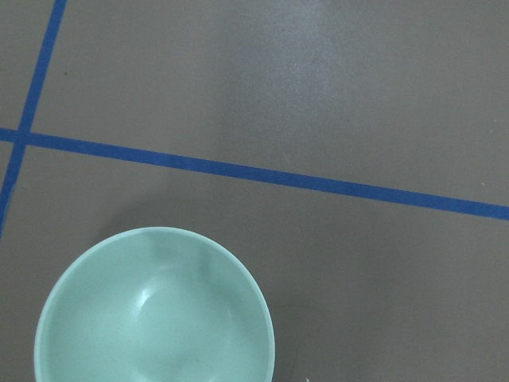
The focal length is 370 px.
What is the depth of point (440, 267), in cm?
26.6
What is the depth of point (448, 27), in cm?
29.1
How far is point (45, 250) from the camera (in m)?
0.27
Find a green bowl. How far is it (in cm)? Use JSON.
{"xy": [156, 305], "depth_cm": 25.8}
